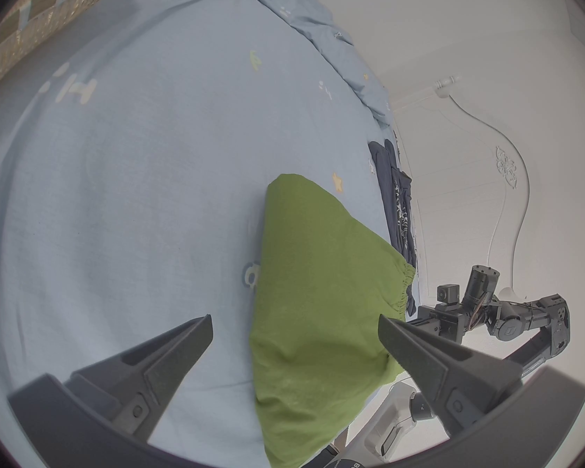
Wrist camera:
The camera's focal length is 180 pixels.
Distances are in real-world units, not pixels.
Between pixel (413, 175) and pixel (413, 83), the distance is 83.1 centimeters.
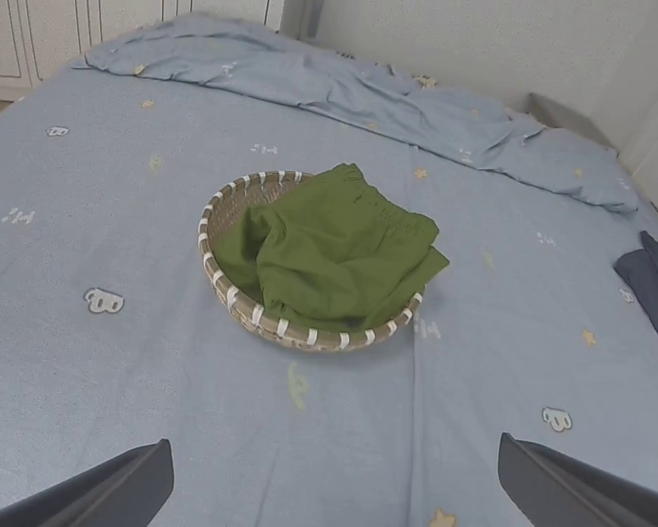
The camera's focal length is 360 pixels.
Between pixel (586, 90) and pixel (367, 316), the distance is 201.8 centimeters.
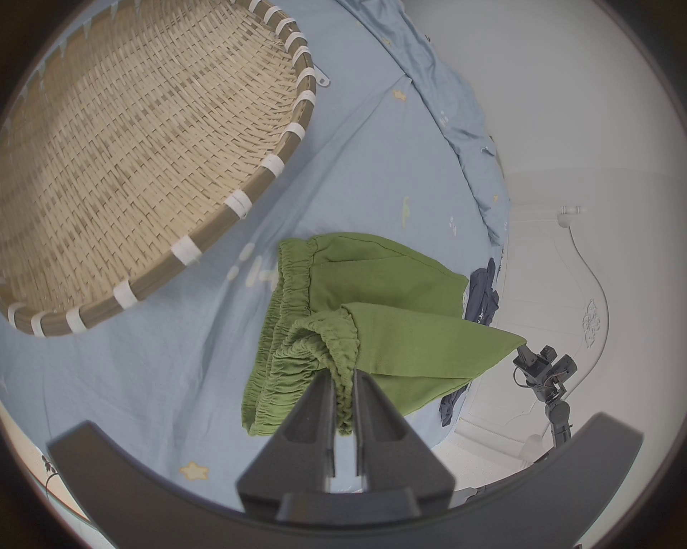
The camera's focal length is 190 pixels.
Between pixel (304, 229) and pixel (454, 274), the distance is 36.7 centimeters.
